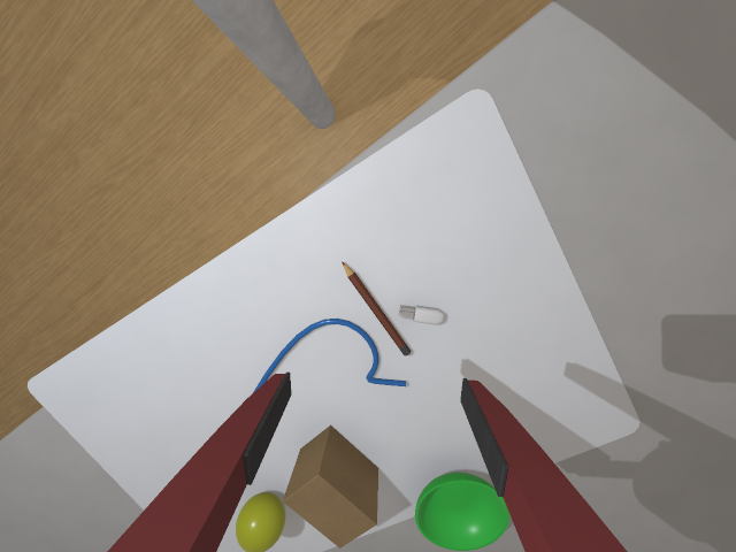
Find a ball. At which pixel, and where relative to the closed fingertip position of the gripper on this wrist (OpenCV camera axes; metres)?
[260,522], offset (-0.124, 0.231, 0.202)

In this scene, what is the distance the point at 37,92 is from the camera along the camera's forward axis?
1005 mm

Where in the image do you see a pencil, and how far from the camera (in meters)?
(376, 311), 0.292 meters

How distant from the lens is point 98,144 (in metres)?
1.037

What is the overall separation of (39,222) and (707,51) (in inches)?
70.35

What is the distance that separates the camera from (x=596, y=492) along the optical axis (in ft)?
1.135

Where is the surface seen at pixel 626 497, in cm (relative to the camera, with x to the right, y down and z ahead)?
(30.7, 26.4, 34.5)

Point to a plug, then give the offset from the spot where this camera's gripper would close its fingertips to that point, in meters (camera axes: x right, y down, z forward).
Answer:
(421,314), offset (0.050, -0.010, 0.161)

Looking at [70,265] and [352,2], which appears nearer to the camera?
[352,2]

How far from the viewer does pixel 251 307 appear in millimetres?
309

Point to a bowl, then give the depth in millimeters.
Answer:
[461,512], 357 millimeters

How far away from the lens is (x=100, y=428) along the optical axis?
1.193 feet

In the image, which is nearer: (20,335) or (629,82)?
(629,82)

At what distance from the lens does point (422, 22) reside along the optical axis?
887 mm

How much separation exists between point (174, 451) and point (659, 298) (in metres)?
0.572

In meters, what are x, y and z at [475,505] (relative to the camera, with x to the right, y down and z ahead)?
(0.131, 0.280, 0.353)

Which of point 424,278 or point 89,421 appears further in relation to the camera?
point 89,421

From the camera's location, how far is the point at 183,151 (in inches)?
40.37

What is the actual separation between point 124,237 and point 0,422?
4.019ft

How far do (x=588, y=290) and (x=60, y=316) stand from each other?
1.796 meters

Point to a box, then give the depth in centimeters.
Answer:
[334, 488], 28.2 centimeters

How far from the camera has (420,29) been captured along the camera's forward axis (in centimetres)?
89.1
